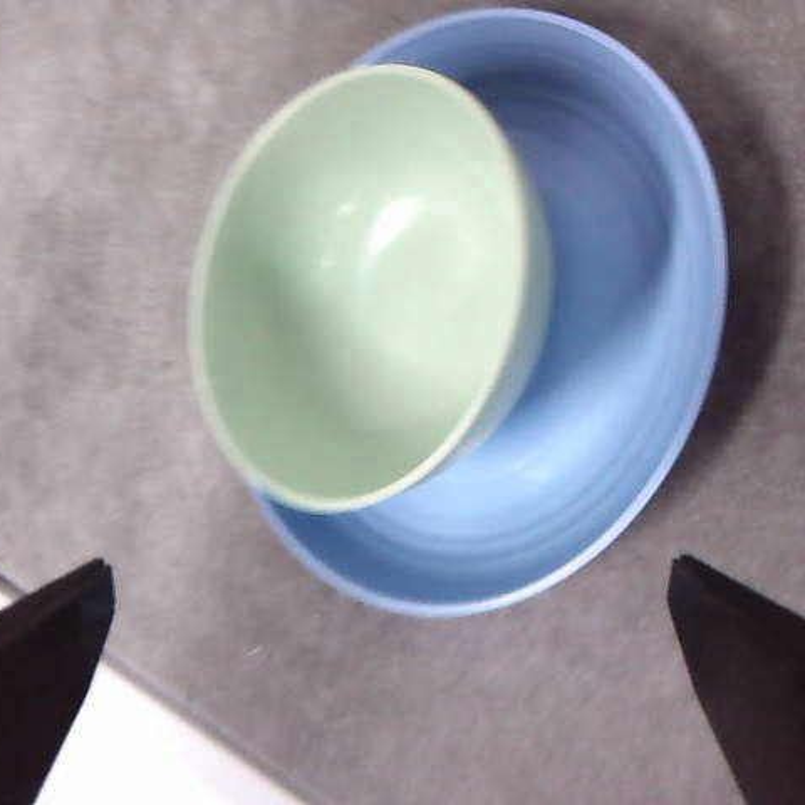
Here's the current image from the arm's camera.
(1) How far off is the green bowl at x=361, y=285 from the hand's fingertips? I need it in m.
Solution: About 0.186 m
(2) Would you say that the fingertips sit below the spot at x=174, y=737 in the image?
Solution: No
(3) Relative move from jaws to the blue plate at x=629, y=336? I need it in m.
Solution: 0.072 m right, then 0.007 m up, then 0.119 m forward
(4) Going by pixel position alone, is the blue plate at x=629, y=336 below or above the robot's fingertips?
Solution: Above
